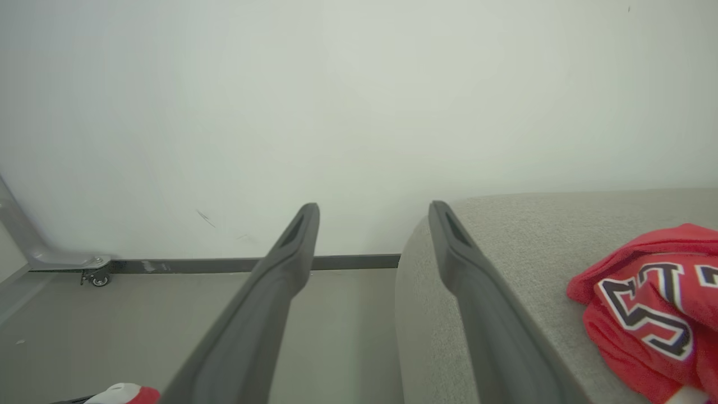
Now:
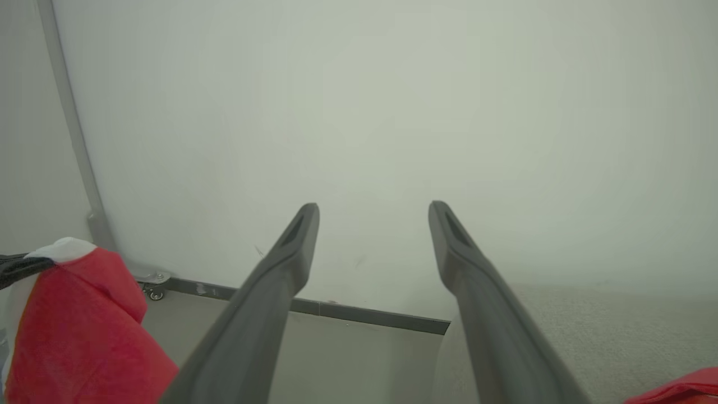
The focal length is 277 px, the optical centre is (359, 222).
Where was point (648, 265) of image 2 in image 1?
[591, 168]
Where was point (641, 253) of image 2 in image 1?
[584, 156]
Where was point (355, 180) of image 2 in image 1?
[288, 117]
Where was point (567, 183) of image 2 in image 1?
[508, 90]
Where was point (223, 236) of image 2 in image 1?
[156, 204]
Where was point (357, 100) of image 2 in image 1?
[269, 16]
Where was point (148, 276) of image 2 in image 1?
[85, 262]
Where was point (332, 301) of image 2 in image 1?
hidden
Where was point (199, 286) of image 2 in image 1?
[146, 263]
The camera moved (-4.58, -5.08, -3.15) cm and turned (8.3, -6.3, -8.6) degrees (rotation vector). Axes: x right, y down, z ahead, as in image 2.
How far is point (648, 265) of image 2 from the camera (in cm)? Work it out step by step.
In image 1: (591, 168)
Lens distortion: too large to triangulate
Depth by eye ≈ 61.1 cm
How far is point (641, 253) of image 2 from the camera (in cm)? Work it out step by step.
In image 1: (584, 156)
Lens distortion: too large to triangulate
Depth by eye ≈ 60.2 cm
